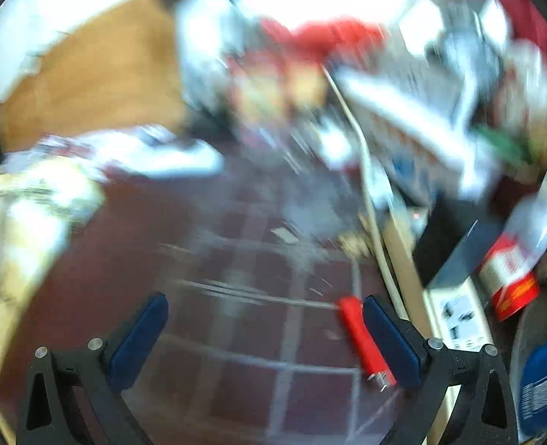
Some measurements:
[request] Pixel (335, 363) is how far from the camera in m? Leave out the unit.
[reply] 0.145
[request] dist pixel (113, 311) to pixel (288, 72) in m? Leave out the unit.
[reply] 0.420
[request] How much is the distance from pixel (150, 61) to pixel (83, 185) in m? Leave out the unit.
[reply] 0.725
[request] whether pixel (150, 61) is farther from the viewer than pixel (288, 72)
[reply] Yes
